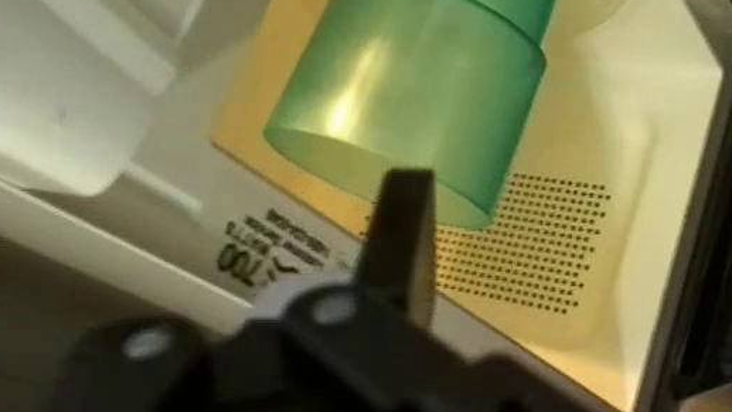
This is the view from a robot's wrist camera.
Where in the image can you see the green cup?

(462, 9)

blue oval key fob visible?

no

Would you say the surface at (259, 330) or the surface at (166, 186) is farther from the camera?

the surface at (166, 186)

